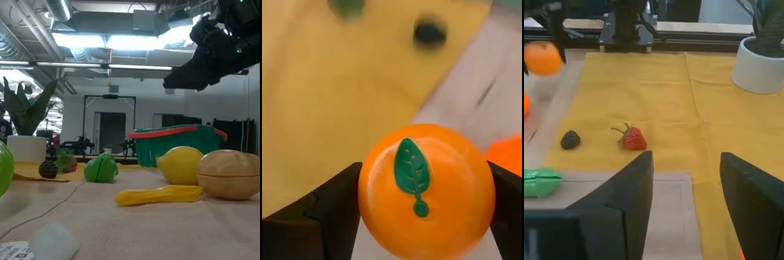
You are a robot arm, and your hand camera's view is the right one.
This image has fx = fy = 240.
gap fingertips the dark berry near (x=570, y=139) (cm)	25.3
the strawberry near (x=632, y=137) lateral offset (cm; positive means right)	-4.9
